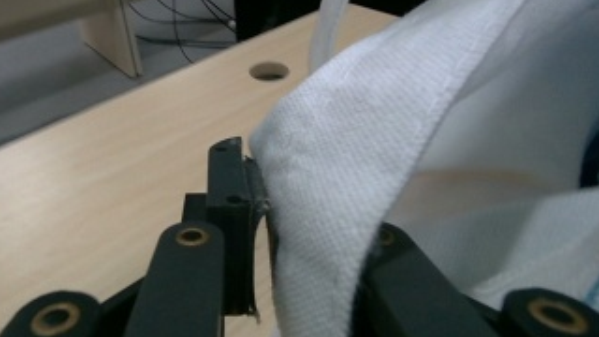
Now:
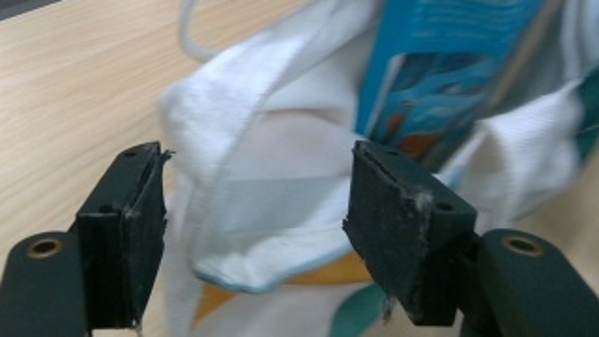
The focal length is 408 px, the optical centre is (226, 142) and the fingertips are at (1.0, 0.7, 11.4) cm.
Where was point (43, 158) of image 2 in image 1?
[125, 265]
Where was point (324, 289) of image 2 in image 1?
out of view
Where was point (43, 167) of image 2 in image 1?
[126, 276]
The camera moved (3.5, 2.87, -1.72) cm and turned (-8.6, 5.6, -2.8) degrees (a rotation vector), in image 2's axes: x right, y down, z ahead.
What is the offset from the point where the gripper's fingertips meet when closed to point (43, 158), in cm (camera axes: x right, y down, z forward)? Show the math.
Match in image 1: (125, 265)
Lens distortion: small
Without the rotation = (125, 265) rotated by (8.6, -5.6, 2.8) degrees = (81, 197)
Disparity in y = 197 − 158 = 39 px
Pixels from centre = 197 − 142 = 55 px
Depth = (focal length × move down − pixels from centre × move ahead) ÷ disparity = (408 × 2.87 − 55 × (-1.72)) ÷ 39 = (1170.96 − (-94.6)) ÷ 39 = 1265.56 ÷ 39 = 32.5 cm
Right of the camera = (x − centre x) × depth ÷ focal length = (43 − 226) × 32.5 ÷ 408 = -14.6 cm
Down from the camera = (y − centre y) × depth ÷ focal length = (158 − 142) × 32.5 ÷ 408 = 1.3 cm
From the fingertips = (right, down, depth) − fingertips = (-14.6, 1.3, 32.5) − (1.0, 0.7, 11.4) = (-15.6, 0.6, 21.1) cm
If I closed now, would that point be between the fingertips? no
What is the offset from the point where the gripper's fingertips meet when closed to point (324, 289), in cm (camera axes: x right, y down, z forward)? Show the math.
Match in image 1: out of view, so can't triangulate
Depth by eye ≈ 24.4 cm
Right of the camera = (x − centre x) × depth ÷ focal length = (324 − 226) × 24.4 ÷ 408 = 5.9 cm
Down from the camera = (y − centre y) × depth ÷ focal length = (289 − 142) × 24.4 ÷ 408 = 8.8 cm
From the fingertips = (right, down, depth) − fingertips = (5.9, 8.8, 24.4) − (1.0, 0.7, 11.4) = (4.9, 8.1, 13.0) cm
If I closed now, would that point be between the fingertips? no
